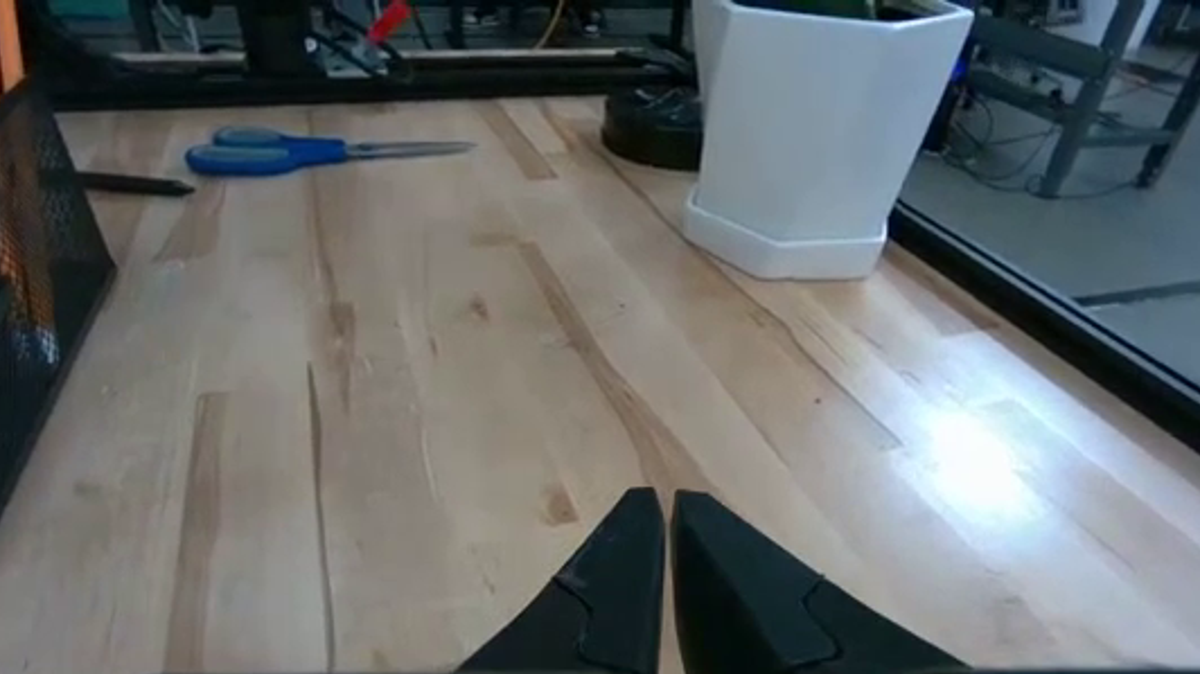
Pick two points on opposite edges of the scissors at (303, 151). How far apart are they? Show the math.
Real span ≈ 18.7 cm
Opposite edges: (190, 151), (468, 151)
Apparent span = 468 - 190 = 278 px
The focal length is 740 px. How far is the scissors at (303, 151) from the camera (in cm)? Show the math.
Distance from the camera = focal length * real span / apparent span = 740 * 18.7 / 278 = 49.8 cm
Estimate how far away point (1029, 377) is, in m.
0.353
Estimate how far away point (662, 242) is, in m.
0.446
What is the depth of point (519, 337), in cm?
35.2
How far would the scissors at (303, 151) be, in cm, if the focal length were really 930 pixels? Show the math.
Distance from the camera = focal length * real span / apparent span = 930 * 18.7 / 278 = 62.6 cm
